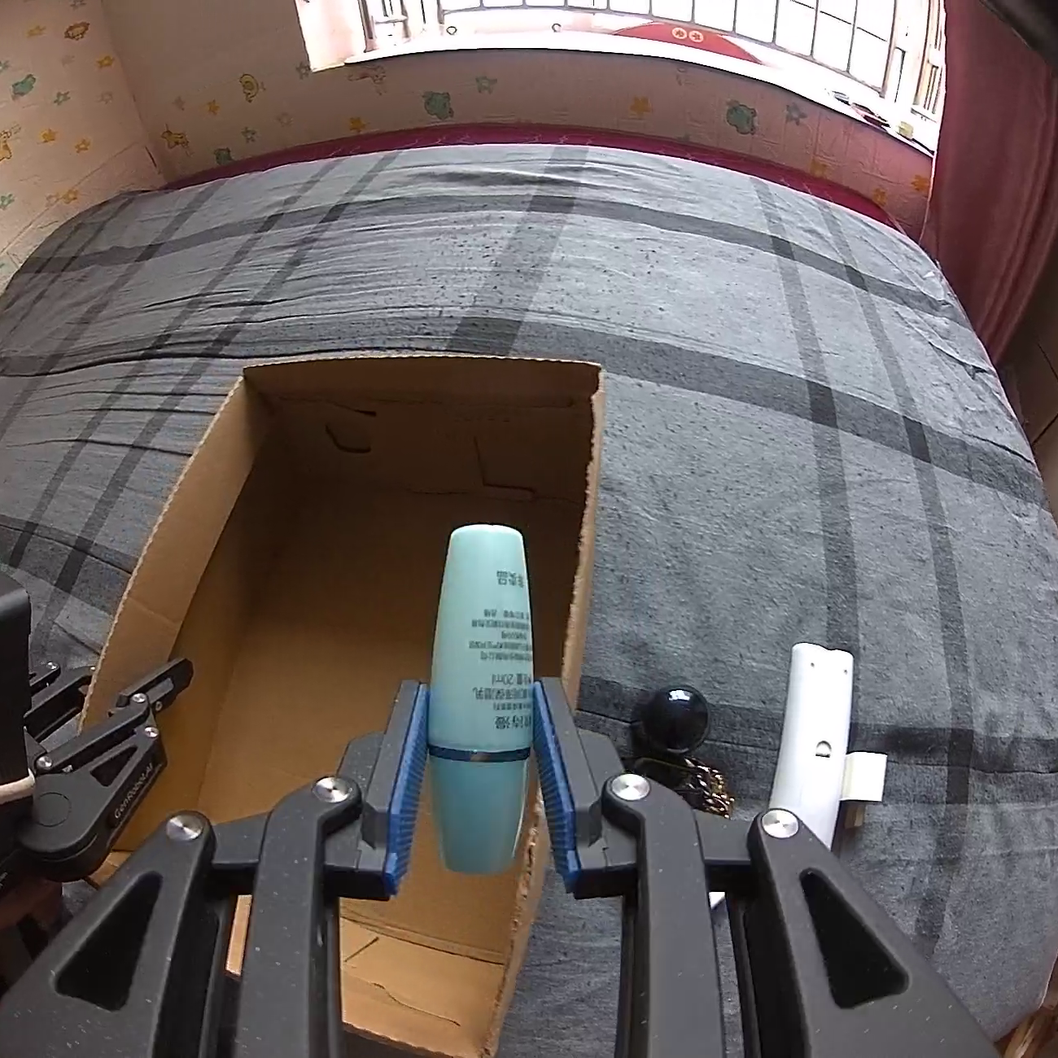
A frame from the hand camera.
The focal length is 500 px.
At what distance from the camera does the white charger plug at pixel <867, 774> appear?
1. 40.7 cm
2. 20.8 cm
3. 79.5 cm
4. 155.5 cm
2

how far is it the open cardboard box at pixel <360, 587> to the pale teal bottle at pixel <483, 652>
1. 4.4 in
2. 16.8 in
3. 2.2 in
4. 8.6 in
4

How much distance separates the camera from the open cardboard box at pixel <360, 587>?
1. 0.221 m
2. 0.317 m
2

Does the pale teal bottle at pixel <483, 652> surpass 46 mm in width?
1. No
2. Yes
1

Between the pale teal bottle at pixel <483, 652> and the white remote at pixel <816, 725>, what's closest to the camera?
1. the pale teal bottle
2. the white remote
1

